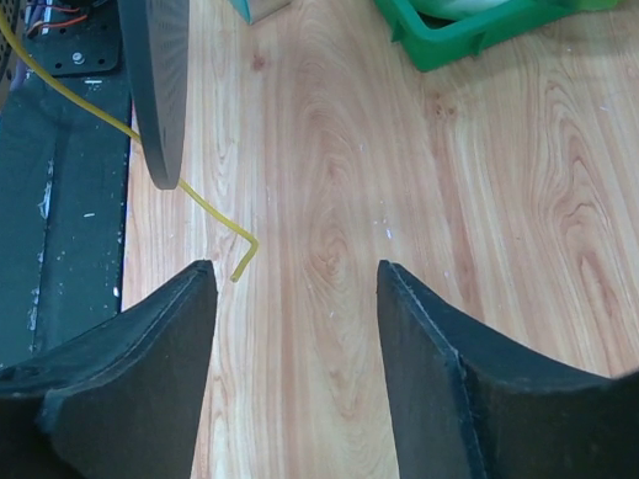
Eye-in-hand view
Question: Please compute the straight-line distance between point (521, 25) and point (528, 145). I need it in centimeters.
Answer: roughly 11.1 cm

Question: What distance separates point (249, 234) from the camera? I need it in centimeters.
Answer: roughly 42.1 cm

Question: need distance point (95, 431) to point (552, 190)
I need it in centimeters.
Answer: roughly 43.1 cm

